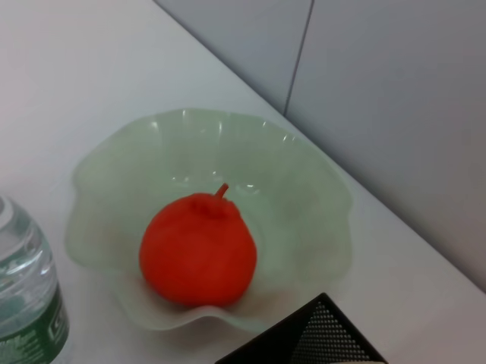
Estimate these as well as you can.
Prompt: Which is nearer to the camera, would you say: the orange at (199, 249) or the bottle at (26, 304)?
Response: The bottle.

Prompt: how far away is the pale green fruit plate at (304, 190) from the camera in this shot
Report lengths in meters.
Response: 0.393 meters.

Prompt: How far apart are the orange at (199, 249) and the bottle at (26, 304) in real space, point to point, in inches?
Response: 4.4 inches.

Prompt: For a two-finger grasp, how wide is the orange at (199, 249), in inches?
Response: 3.1 inches.

